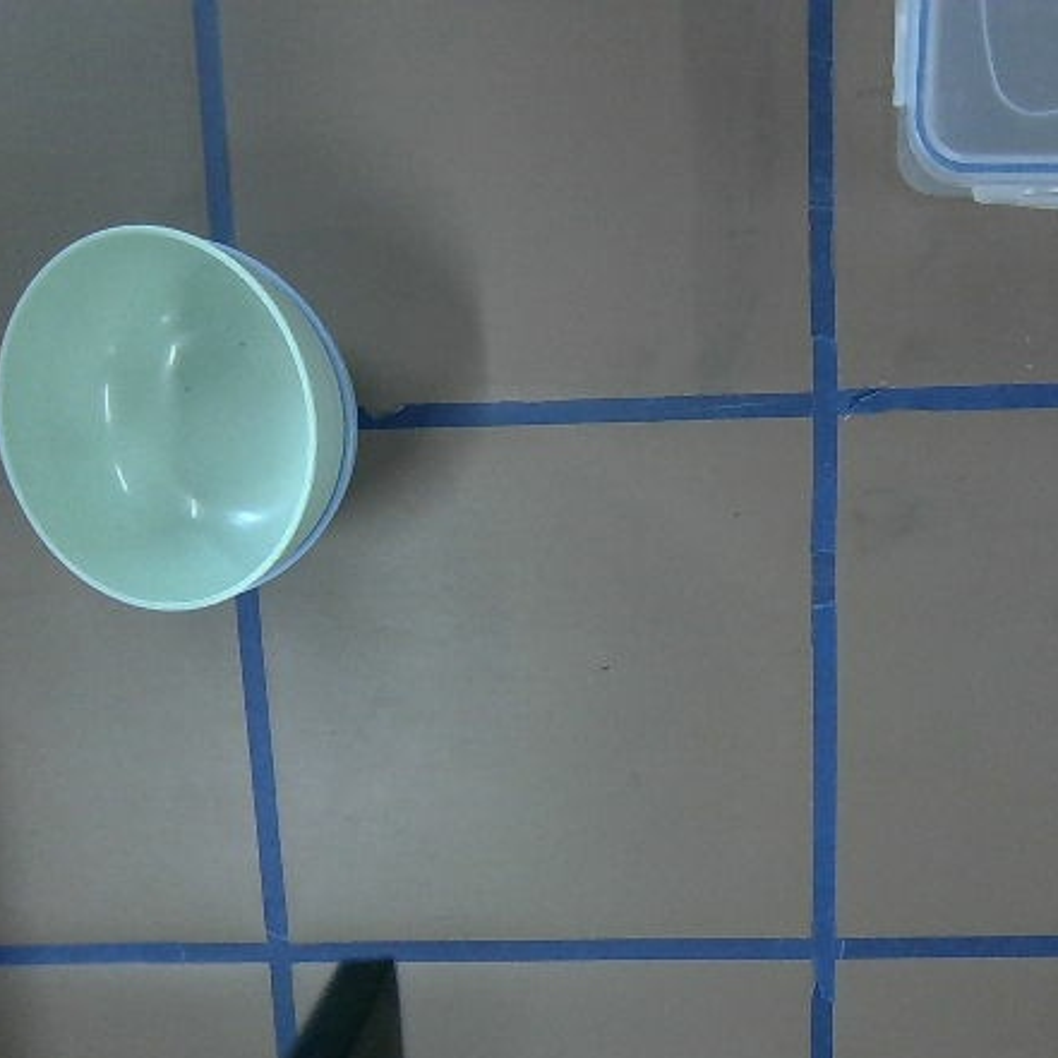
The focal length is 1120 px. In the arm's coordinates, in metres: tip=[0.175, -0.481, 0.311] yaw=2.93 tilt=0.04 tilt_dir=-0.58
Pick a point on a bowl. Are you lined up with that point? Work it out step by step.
Bowl: at (173, 389)
Spot straight below the gripper: (710, 640)
Error right in the image: about -0.219 m
Error up in the image: about 0.109 m
Image right, in the arm's axes = (cos(yaw), sin(yaw)) = (cos(2.93), sin(2.93)) = (-0.978, 0.210)
Image up, in the arm's axes = (-sin(yaw), cos(yaw)) = (-0.210, -0.978)
Move = error right * image right + error up * image up = -0.219 * (-0.978, 0.210) + 0.109 * (-0.210, -0.978) = (0.191, -0.153) m
Goal = tip + move = (0.175, -0.481) + (0.191, -0.153) = (0.366, -0.634) m
Distance to move = sqrt(0.191^2 + (-0.153)^2) = 0.245 m
Lined up (within 0.02 m)? 0.245 >= 0.02, so no
